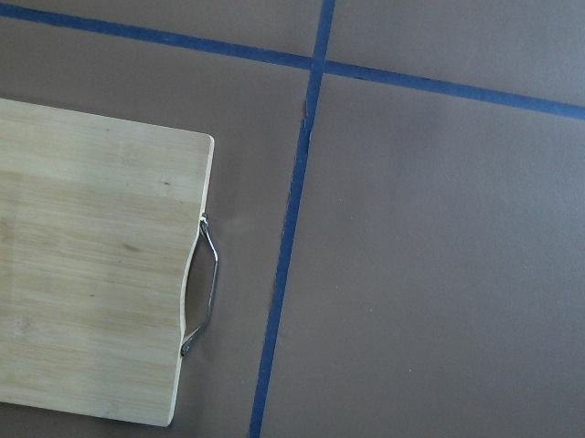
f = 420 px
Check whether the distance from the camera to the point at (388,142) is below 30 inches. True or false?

True.

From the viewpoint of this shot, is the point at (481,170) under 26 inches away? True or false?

True.

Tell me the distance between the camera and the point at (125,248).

Around 13.4 inches.

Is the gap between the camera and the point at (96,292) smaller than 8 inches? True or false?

False.

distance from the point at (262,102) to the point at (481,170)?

Around 7.6 inches.

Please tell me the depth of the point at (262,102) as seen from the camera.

Around 13.8 inches.

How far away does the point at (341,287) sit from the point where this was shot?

Around 14.2 inches.

